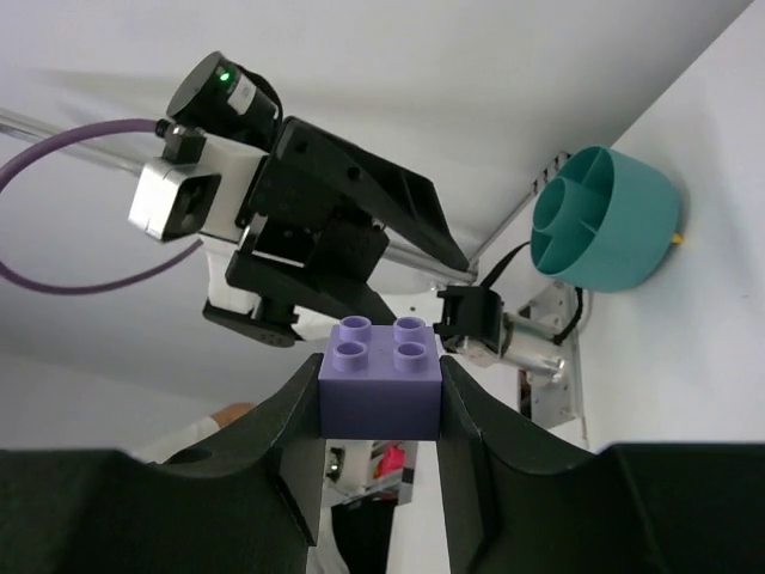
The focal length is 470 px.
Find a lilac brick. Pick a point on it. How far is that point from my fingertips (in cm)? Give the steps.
Where the fingertips would meet: pixel (382, 361), depth ≈ 14.9 cm
Lilac brick: pixel (380, 370), depth ≈ 12.1 cm
Forward = object depth - fingertip depth = 12.1 - 14.9 = -2.8 cm
Right of the fingertips ≈ 0.0 cm
Down from the fingertips ≈ -0.2 cm
Straight-line distance = sqrt(forward^2 + right^2 + down^2) = sqrt((-2.8)^2 + 0.0^2 + (-0.2)^2) = 2.8 cm
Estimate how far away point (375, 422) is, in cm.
12.2
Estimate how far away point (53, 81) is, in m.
0.821
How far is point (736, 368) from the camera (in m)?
0.372
